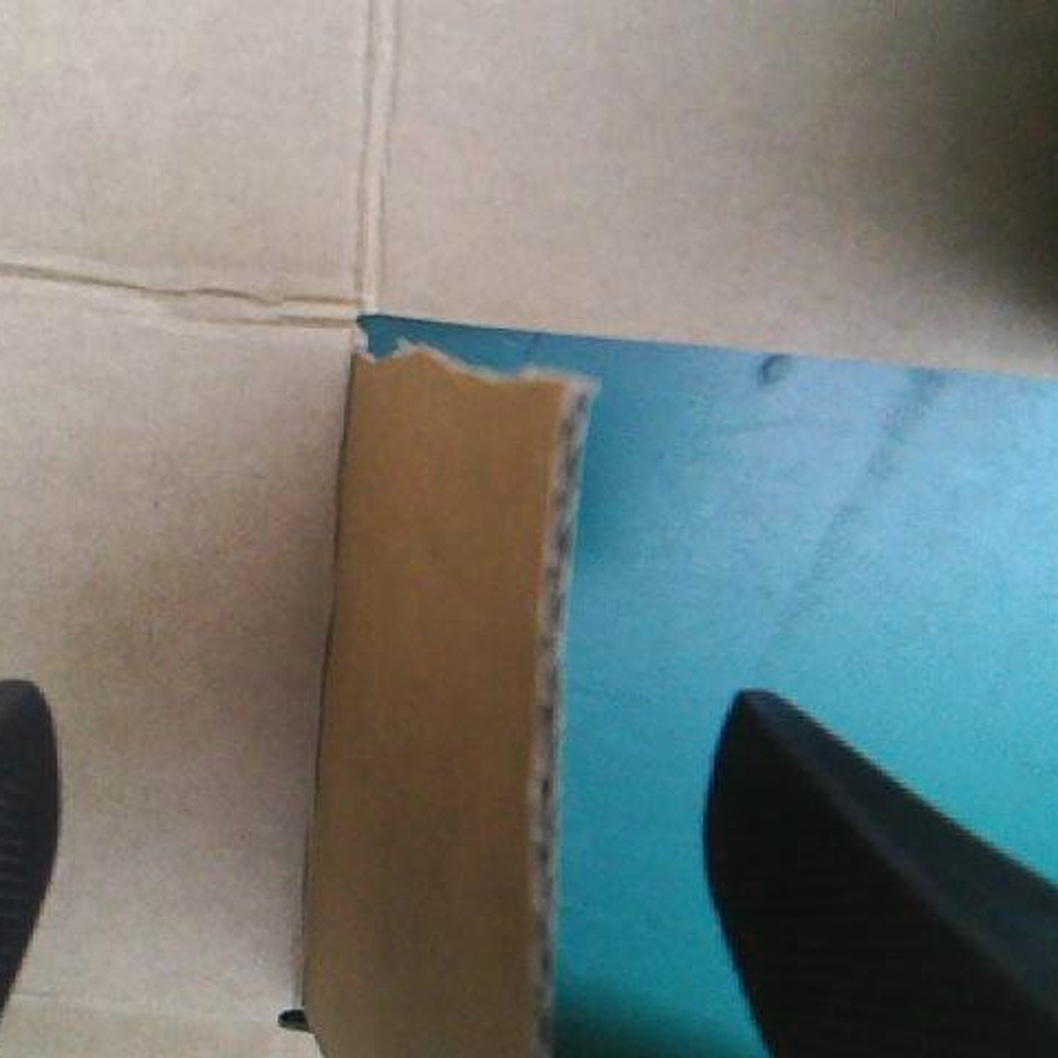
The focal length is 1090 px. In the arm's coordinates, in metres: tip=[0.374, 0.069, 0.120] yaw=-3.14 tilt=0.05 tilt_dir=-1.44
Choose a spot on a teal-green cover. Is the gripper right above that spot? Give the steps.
Teal-green cover: at (772, 554)
Spot straight below the gripper: (383, 669)
Offset right in the picture ≈ 0.056 m
Offset up in the picture ≈ 0.011 m
Picture right, in the arm's axes = (cos(yaw), sin(yaw)) = (cos(-3.14), sin(-3.14)) = (-1.000, -0.002)
Picture up, in the arm's axes = (-sin(yaw), cos(yaw)) = (0.002, -1.000)
Move = offset right × picture right + offset up × picture up = 0.056 × (-1.000, -0.002) + 0.011 × (0.002, -1.000) = (-0.056, -0.011) m
New position = tip + move = (0.374, 0.069) + (-0.056, -0.011) = (0.318, 0.058) m
Length of the move = √((-0.056)² + (-0.011)²) = 0.057 m
Lined up (within 0.02 m)? 0.057 ≥ 0.02, so no
